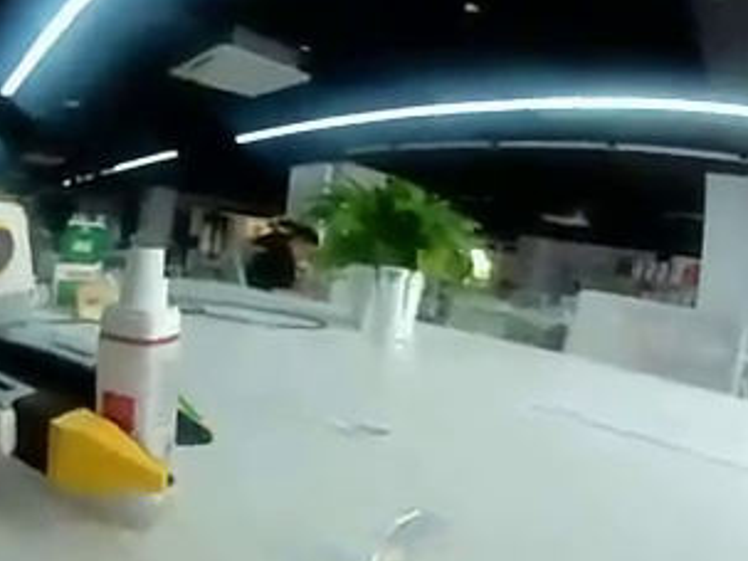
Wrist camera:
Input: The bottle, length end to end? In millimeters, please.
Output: Approx. 75 mm
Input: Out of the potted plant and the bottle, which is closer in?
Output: The bottle
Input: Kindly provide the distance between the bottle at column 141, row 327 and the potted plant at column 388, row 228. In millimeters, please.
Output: Approx. 807 mm
